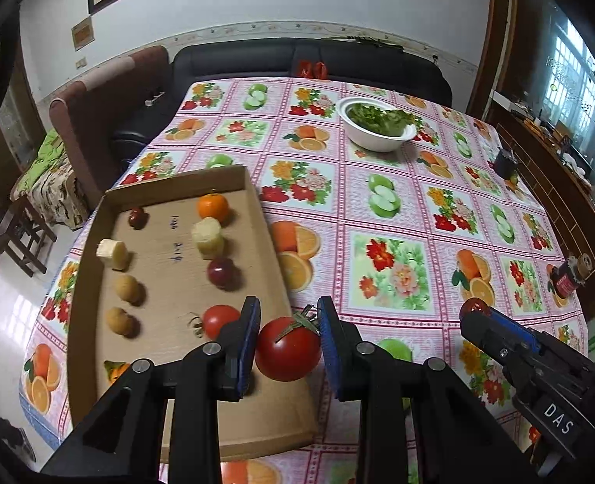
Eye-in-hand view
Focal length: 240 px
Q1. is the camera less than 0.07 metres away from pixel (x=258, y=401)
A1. Nope

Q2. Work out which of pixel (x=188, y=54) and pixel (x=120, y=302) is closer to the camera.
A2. Pixel (x=120, y=302) is closer.

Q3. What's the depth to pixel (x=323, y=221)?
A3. Roughly 0.287 metres.

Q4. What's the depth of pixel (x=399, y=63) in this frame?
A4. 1.067 metres from the camera.

